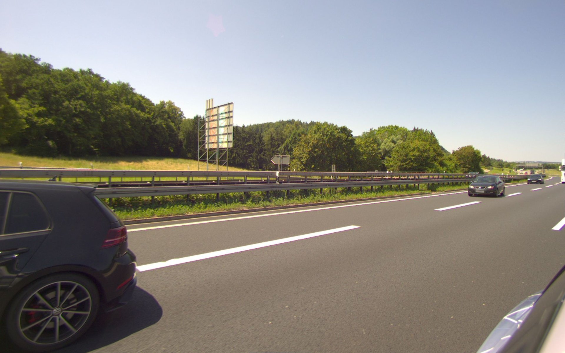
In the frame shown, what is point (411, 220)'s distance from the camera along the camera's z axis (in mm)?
9488

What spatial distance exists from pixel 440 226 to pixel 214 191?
7.95m

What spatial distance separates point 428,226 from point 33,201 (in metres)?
8.72

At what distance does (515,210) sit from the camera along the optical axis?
1193cm

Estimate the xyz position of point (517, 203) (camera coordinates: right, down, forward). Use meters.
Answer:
(11.96, 1.48, 14.63)

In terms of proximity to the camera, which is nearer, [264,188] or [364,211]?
[364,211]

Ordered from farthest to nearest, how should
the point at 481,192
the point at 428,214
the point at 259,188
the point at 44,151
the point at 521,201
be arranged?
the point at 44,151
the point at 481,192
the point at 521,201
the point at 259,188
the point at 428,214

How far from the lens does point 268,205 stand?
12828 mm

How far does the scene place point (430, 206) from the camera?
13.5 meters

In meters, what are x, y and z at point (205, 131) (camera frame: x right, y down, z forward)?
(-7.93, -4.35, 31.81)

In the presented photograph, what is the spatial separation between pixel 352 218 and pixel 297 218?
6.14 ft

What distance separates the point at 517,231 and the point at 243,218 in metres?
7.72

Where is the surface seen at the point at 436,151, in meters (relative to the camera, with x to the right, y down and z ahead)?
(42.55, -5.52, 78.71)

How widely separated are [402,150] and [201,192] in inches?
2762

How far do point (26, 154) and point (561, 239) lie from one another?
98.5 metres

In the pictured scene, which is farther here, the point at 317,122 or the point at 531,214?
the point at 317,122

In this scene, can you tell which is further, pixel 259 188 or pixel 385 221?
pixel 259 188

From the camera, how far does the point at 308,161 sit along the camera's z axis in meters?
50.1

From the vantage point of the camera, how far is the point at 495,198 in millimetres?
17963

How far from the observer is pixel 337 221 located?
9.35 m

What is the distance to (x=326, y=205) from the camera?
13844 mm

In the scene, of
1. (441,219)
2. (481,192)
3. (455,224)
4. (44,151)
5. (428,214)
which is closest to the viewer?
(455,224)

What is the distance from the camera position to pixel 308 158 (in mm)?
49811
